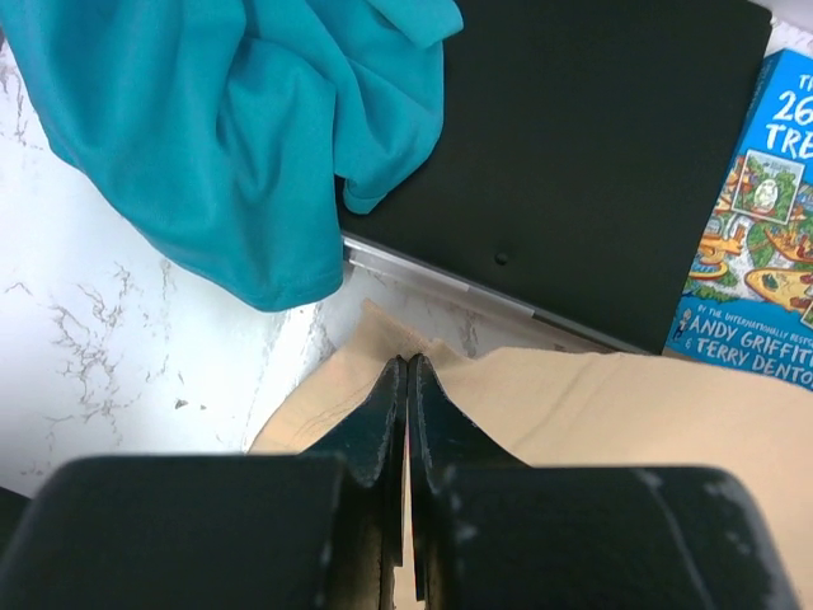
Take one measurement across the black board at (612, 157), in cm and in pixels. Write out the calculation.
Real size ≈ 18.0 cm
Endpoints: (446, 96), (717, 196)
Apparent size = √((717 - 446)² + (196 - 96)²) = 289 px
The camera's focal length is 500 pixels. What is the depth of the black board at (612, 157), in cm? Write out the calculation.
Depth = focal length × real size / apparent size = 500 × 18.0 / 289 = 31.1 cm
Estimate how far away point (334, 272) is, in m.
0.291
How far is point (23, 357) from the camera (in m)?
0.318
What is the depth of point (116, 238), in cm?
31.4
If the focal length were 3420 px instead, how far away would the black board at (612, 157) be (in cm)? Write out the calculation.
Depth = focal length × real size / apparent size = 3420 × 18.0 / 289 = 213.0 cm
